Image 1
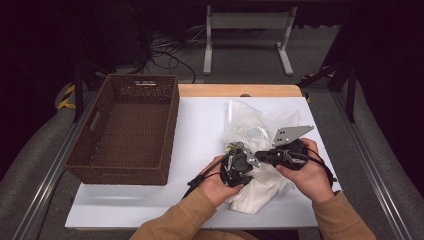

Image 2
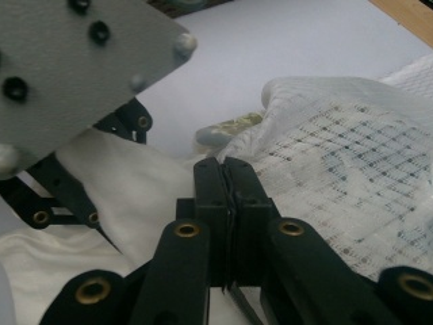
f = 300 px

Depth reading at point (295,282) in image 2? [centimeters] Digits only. 5.7
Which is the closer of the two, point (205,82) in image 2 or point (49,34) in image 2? point (49,34) in image 2
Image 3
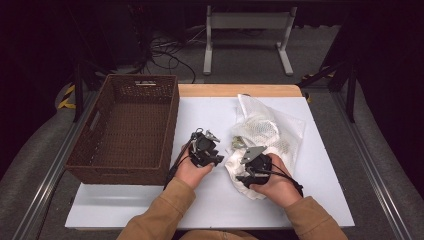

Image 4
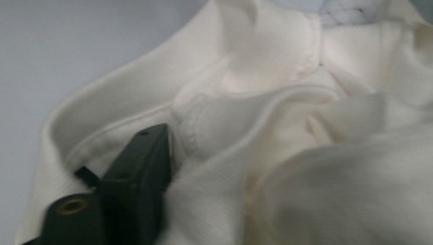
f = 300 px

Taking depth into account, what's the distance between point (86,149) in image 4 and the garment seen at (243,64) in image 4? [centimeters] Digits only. 5.9
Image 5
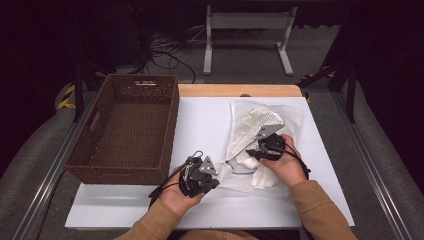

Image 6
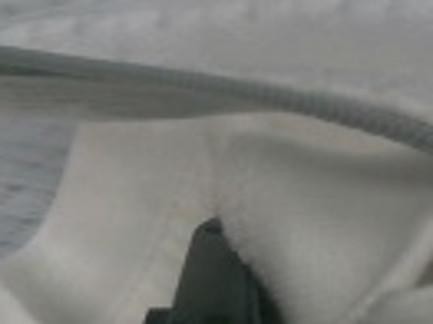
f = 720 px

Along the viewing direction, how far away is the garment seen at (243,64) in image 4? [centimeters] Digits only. 10.5
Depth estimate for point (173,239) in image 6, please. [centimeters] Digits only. 12.4
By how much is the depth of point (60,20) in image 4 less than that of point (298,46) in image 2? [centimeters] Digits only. 22.2
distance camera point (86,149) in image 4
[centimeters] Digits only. 9.5
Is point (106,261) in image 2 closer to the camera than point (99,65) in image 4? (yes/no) No.
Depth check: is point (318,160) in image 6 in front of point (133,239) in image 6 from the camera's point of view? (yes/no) Yes.
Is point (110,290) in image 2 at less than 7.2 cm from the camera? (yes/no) Yes.
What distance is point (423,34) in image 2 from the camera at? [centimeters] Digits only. 40.3
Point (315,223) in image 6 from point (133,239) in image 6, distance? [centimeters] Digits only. 4.2
